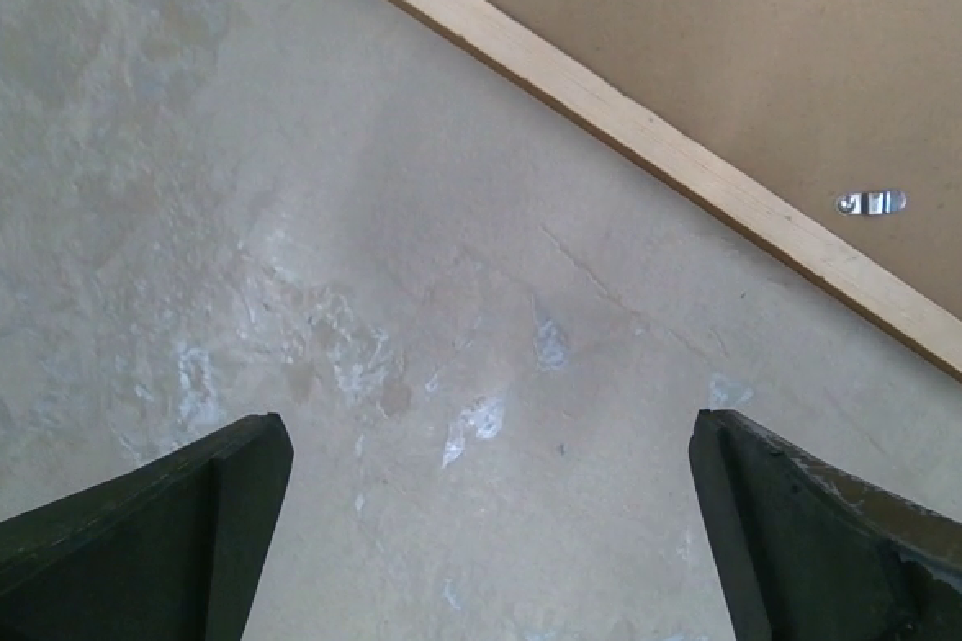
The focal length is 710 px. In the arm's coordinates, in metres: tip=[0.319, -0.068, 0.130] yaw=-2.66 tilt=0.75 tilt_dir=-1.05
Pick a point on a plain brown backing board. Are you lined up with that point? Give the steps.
Plain brown backing board: at (954, 58)
Spot straight below the gripper: (519, 348)
Offset right in the image ≈ 0.157 m
Offset up in the image ≈ 0.106 m
Image right, in the arm's axes = (cos(yaw), sin(yaw)) = (cos(-2.66), sin(-2.66)) = (-0.886, -0.463)
Image up, in the arm's axes = (-sin(yaw), cos(yaw)) = (0.463, -0.886)
Move = offset right × image right + offset up × image up = 0.157 × (-0.886, -0.463) + 0.106 × (0.463, -0.886) = (-0.090, -0.167) m
New position = tip + move = (0.319, -0.068) + (-0.090, -0.167) = (0.229, -0.235) m
Distance to move = √((-0.090)² + (-0.167)²) = 0.190 m
Lined up (within 0.02 m)? 0.190 ≥ 0.02, so no
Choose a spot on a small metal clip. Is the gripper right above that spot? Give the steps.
Small metal clip: at (877, 203)
Spot straight below the gripper: (519, 348)
Offset right in the image ≈ 0.133 m
Offset up in the image ≈ 0.054 m
Image right, in the arm's axes = (cos(yaw), sin(yaw)) = (cos(-2.66), sin(-2.66)) = (-0.886, -0.463)
Image up, in the arm's axes = (-sin(yaw), cos(yaw)) = (0.463, -0.886)
Move = offset right × image right + offset up × image up = 0.133 × (-0.886, -0.463) + 0.054 × (0.463, -0.886) = (-0.093, -0.109) m
New position = tip + move = (0.319, -0.068) + (-0.093, -0.109) = (0.226, -0.177) m
Distance to move = √((-0.093)² + (-0.109)²) = 0.143 m
Lined up (within 0.02 m)? 0.143 ≥ 0.02, so no
